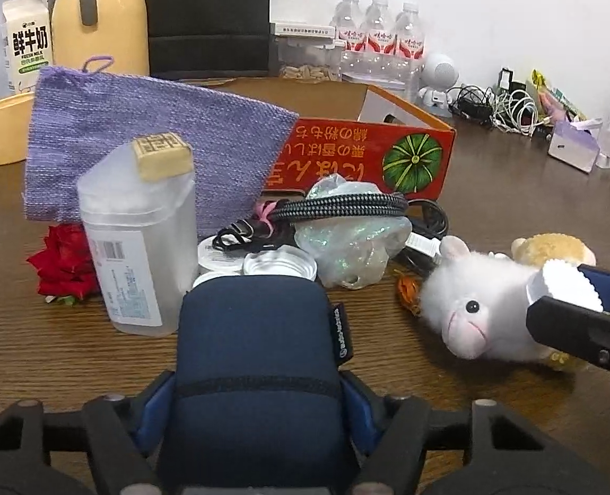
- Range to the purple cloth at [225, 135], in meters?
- around 0.205 meters
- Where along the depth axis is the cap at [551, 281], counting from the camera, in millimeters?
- around 140 millimeters
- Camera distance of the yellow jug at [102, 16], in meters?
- around 0.392 meters
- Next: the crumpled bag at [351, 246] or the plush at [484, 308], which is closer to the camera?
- the plush
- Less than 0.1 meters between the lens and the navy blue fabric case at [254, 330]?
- no
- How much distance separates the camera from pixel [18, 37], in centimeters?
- around 42.4 centimeters
